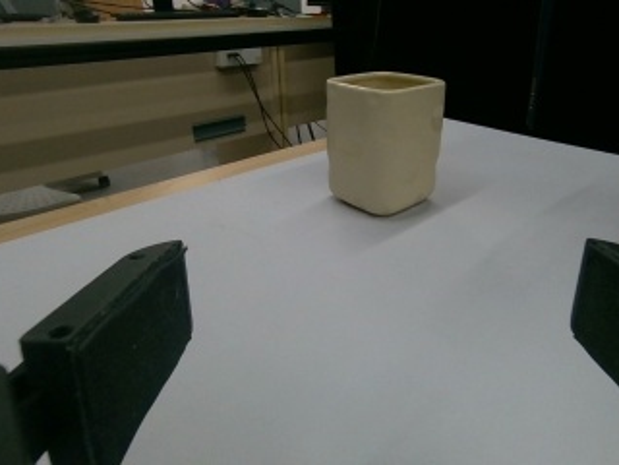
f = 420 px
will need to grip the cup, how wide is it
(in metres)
About 0.097 metres.
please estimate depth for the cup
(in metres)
About 0.316 metres.
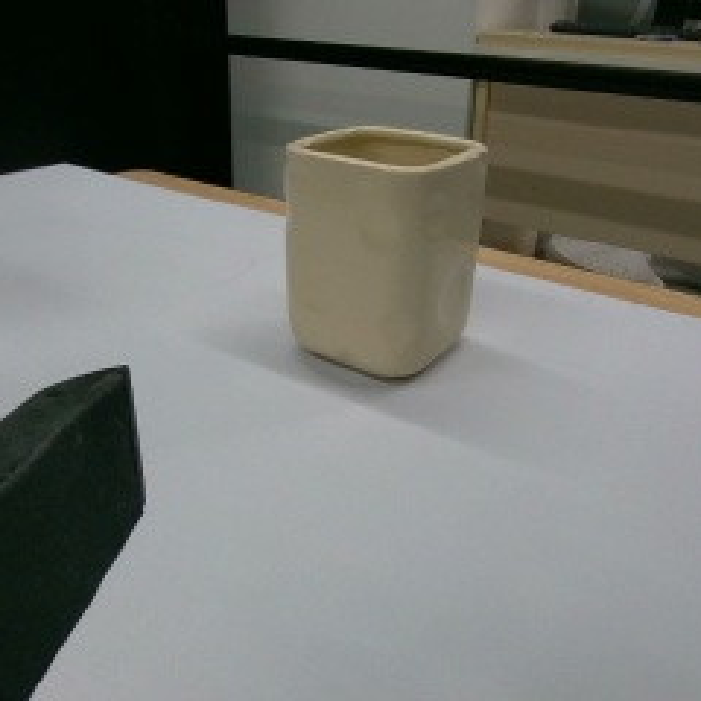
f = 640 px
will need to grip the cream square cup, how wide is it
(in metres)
About 0.092 metres.
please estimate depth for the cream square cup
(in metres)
About 0.267 metres.
